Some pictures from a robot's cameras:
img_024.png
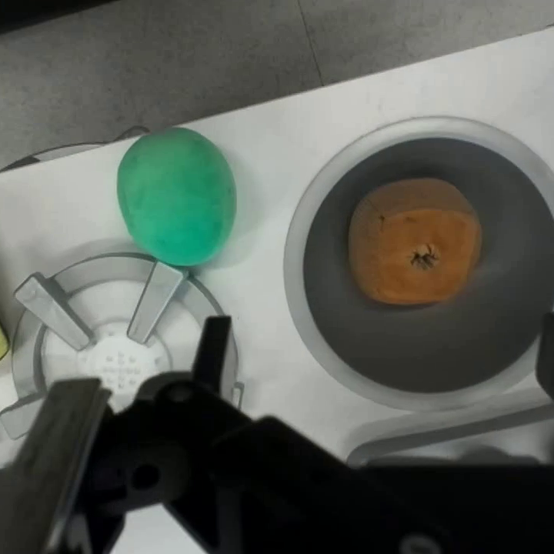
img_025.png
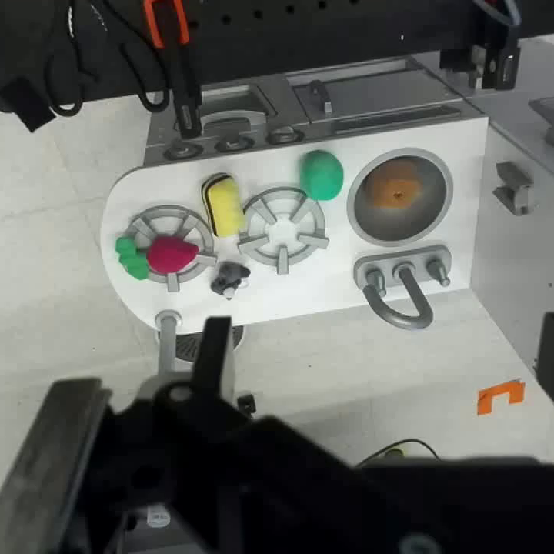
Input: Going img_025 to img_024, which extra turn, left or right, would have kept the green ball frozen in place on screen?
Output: left
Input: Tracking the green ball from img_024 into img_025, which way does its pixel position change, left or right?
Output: right
